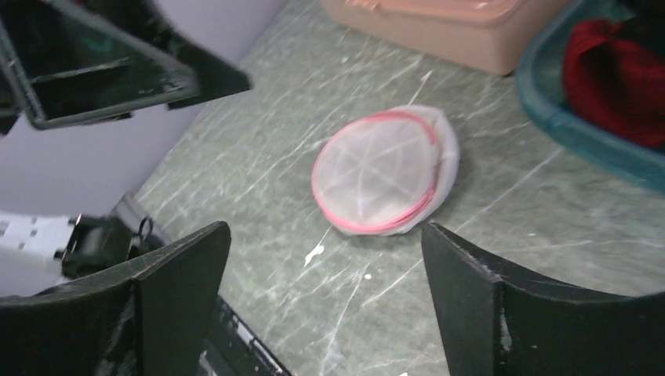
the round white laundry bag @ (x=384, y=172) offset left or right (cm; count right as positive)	+5.6
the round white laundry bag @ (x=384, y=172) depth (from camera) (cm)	37.9
